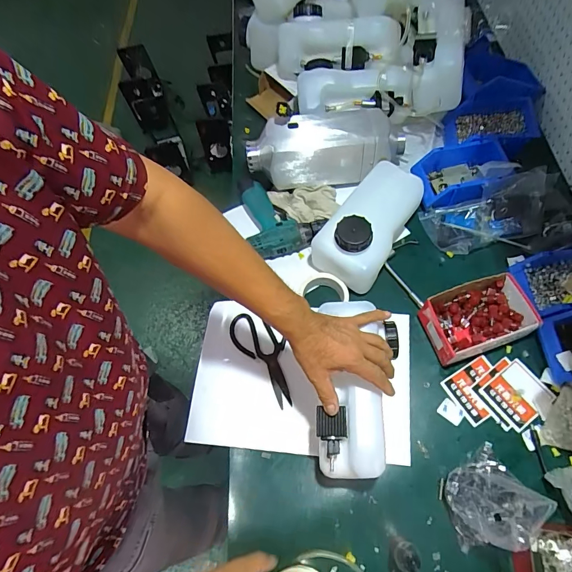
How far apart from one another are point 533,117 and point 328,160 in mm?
503

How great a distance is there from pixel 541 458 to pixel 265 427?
0.460 metres

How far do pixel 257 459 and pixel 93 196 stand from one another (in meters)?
0.486

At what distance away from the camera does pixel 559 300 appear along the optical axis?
63.4 centimetres

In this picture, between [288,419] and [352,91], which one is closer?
[288,419]

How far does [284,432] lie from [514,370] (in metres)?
0.426

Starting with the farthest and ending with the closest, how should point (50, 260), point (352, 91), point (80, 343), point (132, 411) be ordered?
point (352, 91) → point (132, 411) → point (80, 343) → point (50, 260)

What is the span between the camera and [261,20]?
2.900ft

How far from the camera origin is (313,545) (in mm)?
545

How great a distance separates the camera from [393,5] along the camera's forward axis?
0.809m

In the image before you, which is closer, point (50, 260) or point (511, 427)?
point (50, 260)

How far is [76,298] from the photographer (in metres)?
0.302

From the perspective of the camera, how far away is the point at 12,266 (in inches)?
10.20

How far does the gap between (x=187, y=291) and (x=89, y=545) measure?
1.254 metres

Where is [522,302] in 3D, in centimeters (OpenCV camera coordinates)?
(43.3, 3.0, 64.1)

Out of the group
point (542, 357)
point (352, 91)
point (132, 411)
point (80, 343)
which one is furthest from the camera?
point (352, 91)

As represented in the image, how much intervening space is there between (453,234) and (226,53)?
4.791 feet

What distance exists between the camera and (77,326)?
312 mm

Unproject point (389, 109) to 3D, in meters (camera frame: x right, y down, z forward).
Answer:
(0.226, -0.380, 0.798)

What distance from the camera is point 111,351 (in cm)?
34.7

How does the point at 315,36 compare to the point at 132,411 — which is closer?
the point at 132,411

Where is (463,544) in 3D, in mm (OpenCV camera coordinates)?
(270, 392, 523)

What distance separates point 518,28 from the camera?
0.677 metres
